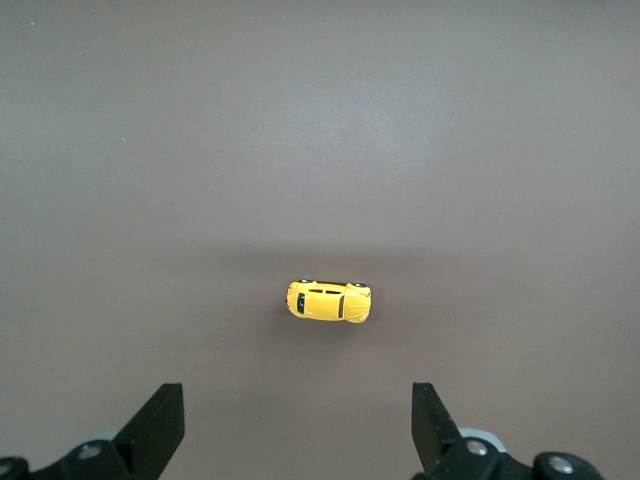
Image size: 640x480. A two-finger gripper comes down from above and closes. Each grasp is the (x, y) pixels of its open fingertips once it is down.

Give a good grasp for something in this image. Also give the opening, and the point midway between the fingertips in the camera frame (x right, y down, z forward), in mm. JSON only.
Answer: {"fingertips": [[325, 321], [332, 275]], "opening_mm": 61, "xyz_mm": [8, 69, 495]}

